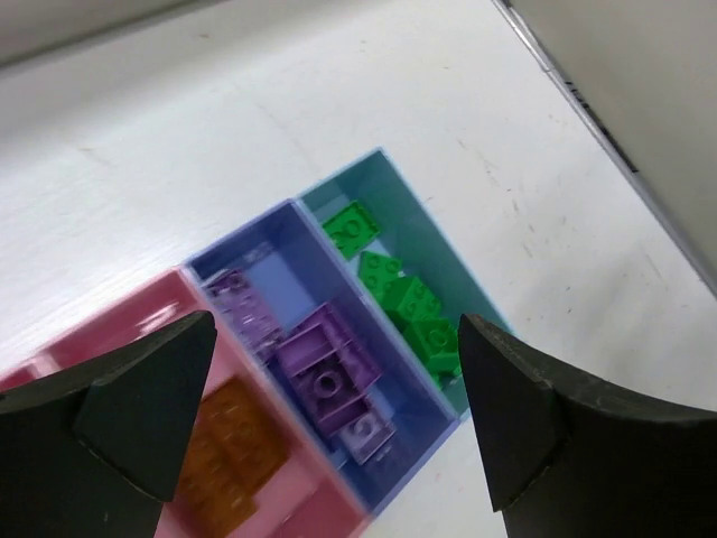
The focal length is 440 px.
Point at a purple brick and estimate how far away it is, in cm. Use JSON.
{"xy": [372, 430], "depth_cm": 29.5}
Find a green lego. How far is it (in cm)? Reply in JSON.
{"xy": [352, 229], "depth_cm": 33.4}
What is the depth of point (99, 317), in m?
0.206
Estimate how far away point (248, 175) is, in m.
0.327
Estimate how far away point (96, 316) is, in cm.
20.5
